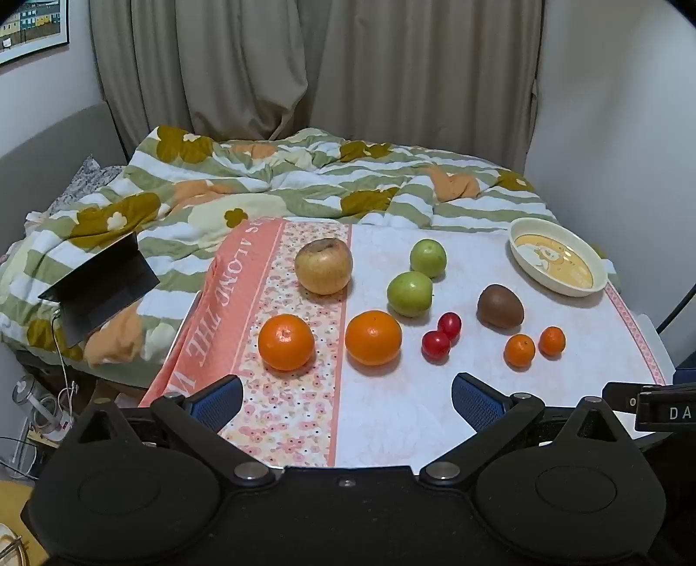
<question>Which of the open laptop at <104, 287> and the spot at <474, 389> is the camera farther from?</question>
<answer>the open laptop at <104, 287></answer>
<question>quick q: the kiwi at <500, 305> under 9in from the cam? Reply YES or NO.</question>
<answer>NO</answer>
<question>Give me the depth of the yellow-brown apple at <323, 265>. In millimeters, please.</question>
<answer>368mm</answer>
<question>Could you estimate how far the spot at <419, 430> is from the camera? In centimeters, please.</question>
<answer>28.4cm</answer>
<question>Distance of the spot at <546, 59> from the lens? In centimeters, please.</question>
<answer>94.7cm</answer>
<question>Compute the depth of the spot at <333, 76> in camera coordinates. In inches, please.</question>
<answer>47.6in</answer>
